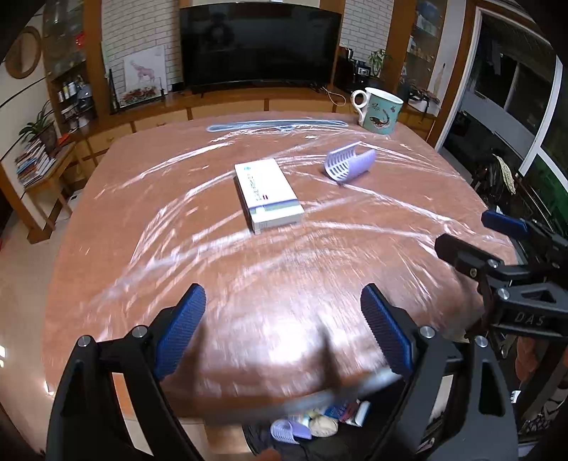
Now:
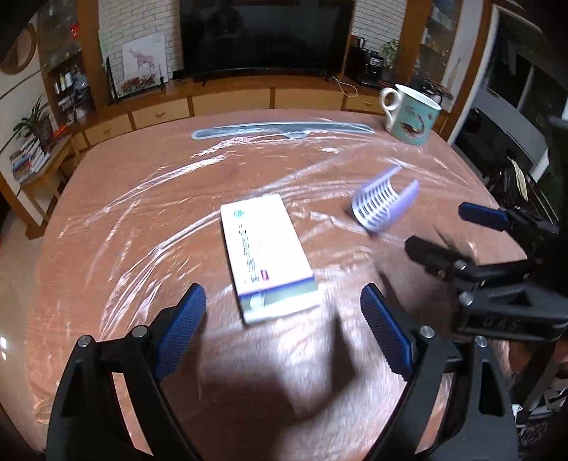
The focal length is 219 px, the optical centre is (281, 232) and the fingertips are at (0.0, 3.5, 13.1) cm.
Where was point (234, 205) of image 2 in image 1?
[244, 164]
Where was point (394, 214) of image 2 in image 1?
[353, 168]
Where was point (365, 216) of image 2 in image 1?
[335, 173]
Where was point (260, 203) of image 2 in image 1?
[261, 163]
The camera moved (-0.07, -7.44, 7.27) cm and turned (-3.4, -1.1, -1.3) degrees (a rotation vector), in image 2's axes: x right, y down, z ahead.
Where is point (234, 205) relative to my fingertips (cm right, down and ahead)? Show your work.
In image 1: (244, 164)
Lens distortion: too large to triangulate
Depth by eye: about 17.0 cm
Right of the camera: about -3.8 cm
Down from the camera: about -2.1 cm
Offset = (right, down, depth) - fingertips = (-3.8, -2.1, 17.0) - (0.0, 3.5, 13.1) = (-3.8, -5.6, 3.9) cm
Would the fingertips close on that exact spot? no
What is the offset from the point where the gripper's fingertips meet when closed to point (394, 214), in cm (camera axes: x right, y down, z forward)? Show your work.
In image 1: (353, 168)
Lens distortion: too large to triangulate
Depth by eye: about 16.3 cm
Right of the camera: about 9.3 cm
Down from the camera: about -1.5 cm
Offset = (right, down, depth) - fingertips = (9.3, -1.5, 16.3) - (0.0, 3.5, 13.1) = (9.3, -5.0, 3.2) cm
Would the fingertips close on that exact spot? no
